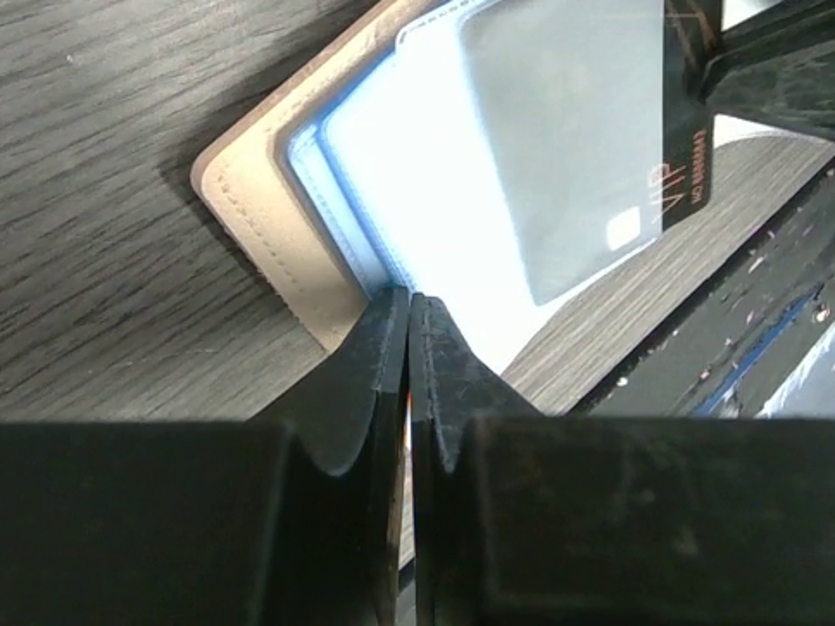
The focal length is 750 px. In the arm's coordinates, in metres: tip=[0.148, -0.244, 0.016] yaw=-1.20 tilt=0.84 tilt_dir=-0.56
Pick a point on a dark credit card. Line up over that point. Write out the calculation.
Dark credit card: pixel (694, 57)
Going straight down, the gripper lands at: (379, 293)
Error right in the picture ≈ 0.060 m
Error up in the picture ≈ 0.044 m
Picture right, in the arm's axes = (cos(yaw), sin(yaw)) = (cos(-1.20), sin(-1.20)) = (0.362, -0.932)
Picture up, in the arm's axes = (-sin(yaw), cos(yaw)) = (0.932, 0.362)
Move = error right · picture right + error up · picture up = 0.060 · (0.362, -0.932) + 0.044 · (0.932, 0.362) = (0.063, -0.040) m
Goal = tip + move = (0.148, -0.244) + (0.063, -0.040) = (0.211, -0.284) m
Distance to move = √(0.063² + (-0.040)²) = 0.075 m
Lined up before the move (within 0.02 m)? 0.075 ≥ 0.02, so no
